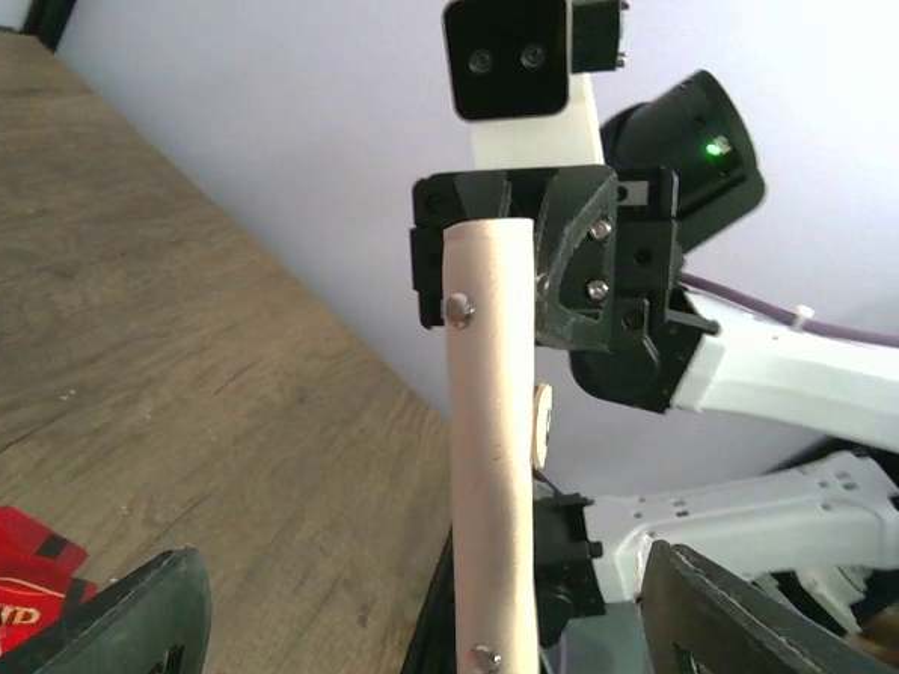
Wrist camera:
**what's the forward distance to the holder at pixel x=500, y=453 from the fingertips along the approach axis
Measure in cm. A rough figure will do. Digits only.**
2

**Is the robot's tool lined up with the holder at pixel x=500, y=453, allowing 3 centimeters of error? (Y/N)**
Y

